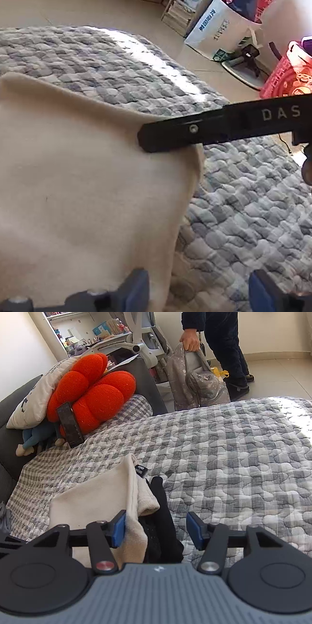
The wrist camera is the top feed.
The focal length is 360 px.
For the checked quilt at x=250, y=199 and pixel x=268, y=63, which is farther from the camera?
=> pixel x=268, y=63
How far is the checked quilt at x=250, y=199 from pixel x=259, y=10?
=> ~1.740 m
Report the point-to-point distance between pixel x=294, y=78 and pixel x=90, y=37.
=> ~1.440 m
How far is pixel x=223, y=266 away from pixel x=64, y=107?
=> ~0.173 m
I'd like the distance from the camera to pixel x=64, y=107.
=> ~0.255 m
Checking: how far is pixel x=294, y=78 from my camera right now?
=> ~1.694 m
